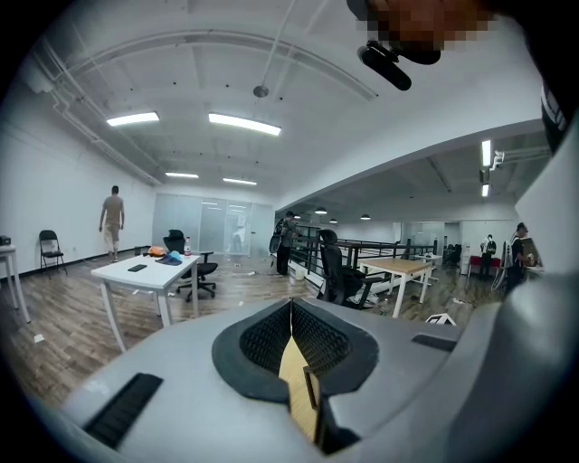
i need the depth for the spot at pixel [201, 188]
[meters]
about 5.11 m
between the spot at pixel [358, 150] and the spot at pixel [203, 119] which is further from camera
the spot at pixel [203, 119]
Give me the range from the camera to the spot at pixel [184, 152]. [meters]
about 3.83 m
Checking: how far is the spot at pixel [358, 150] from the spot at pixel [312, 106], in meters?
about 1.40 m
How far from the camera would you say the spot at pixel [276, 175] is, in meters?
about 5.82 m
